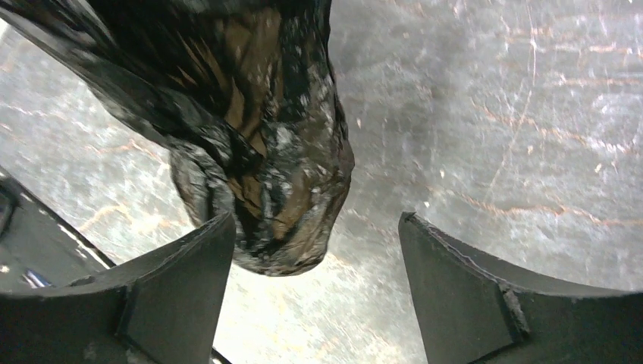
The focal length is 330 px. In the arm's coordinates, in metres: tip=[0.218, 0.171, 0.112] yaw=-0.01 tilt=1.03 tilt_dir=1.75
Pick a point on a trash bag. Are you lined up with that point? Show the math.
Trash bag: at (261, 136)
Spot straight below the gripper: (359, 219)
Error right in the image: about -0.016 m
Error up in the image: about 0.035 m
Image right, in the arm's axes = (cos(yaw), sin(yaw)) = (cos(-0.01), sin(-0.01)) = (1.000, -0.010)
Image up, in the arm's axes = (-sin(yaw), cos(yaw)) = (0.010, 1.000)
Move = error right * image right + error up * image up = -0.016 * (1.000, -0.010) + 0.035 * (0.010, 1.000) = (-0.016, 0.035) m
Target = tip + move = (0.218, 0.171) + (-0.016, 0.035) = (0.202, 0.206) m
Length of the move = sqrt((-0.016)^2 + 0.035^2) = 0.038 m
Lined up (within 0.02 m)? 0.038 >= 0.02, so no
